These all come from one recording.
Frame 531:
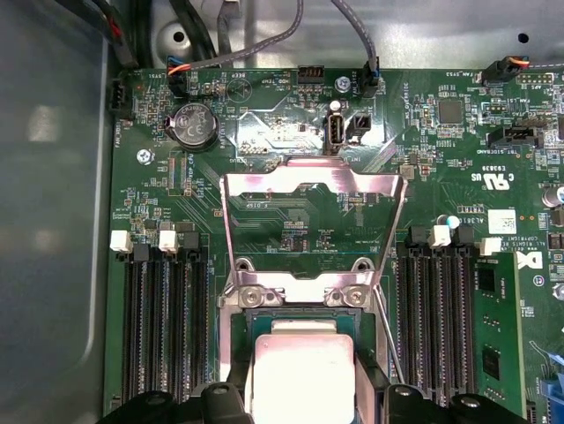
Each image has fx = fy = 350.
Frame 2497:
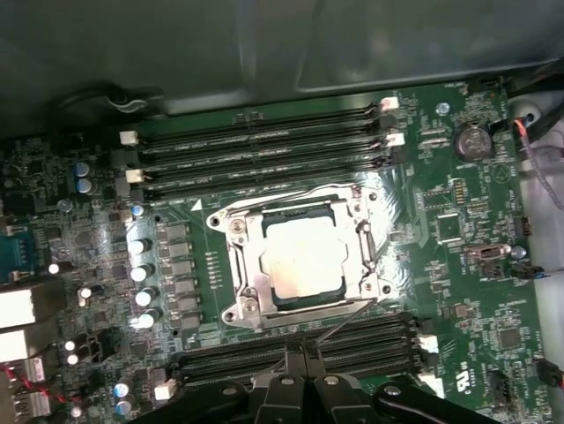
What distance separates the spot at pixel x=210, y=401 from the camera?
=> 9.5 cm.
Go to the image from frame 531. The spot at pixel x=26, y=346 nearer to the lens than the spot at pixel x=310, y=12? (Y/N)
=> Y.
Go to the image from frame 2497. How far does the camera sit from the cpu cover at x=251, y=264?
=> 19.8 cm.
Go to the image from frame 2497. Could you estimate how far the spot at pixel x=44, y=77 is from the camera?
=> 14.1 cm.
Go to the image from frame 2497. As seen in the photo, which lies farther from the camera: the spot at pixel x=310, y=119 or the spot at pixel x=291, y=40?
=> The spot at pixel x=310, y=119.
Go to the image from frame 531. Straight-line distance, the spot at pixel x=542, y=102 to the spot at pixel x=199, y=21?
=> 17.9 cm.
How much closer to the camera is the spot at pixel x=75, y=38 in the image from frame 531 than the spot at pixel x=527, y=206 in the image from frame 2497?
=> 9.1 cm.
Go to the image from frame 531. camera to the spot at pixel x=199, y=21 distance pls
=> 18.5 cm.
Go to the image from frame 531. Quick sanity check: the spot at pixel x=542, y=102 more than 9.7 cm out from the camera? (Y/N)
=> Y.
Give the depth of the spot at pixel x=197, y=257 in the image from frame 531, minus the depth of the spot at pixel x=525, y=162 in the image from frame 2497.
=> -8.0 cm.
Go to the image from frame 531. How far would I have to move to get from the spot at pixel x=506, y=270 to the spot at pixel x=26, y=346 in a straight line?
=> 17.4 cm.
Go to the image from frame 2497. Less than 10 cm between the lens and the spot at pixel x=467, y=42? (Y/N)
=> N.
